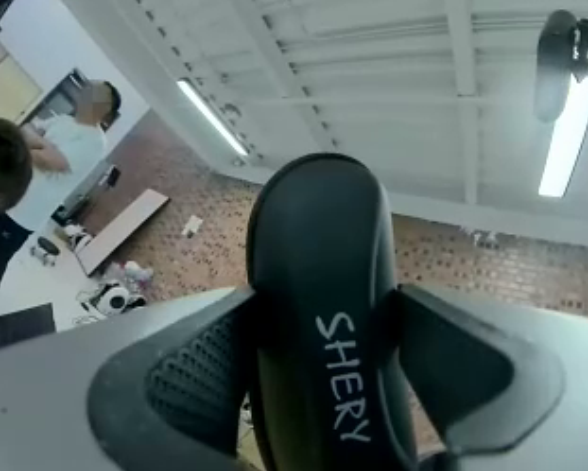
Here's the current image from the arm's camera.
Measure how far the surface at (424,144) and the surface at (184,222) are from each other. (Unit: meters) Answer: 3.526 m or so.
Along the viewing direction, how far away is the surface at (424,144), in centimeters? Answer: Depth: 233.8 cm.
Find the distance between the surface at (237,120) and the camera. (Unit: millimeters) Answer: I'd estimate 3602 mm.
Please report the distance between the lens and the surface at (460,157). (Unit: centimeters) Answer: Somewhere near 226.8 cm.
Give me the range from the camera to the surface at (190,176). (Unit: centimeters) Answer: Its depth is about 482.6 cm.
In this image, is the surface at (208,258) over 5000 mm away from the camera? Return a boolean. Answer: false
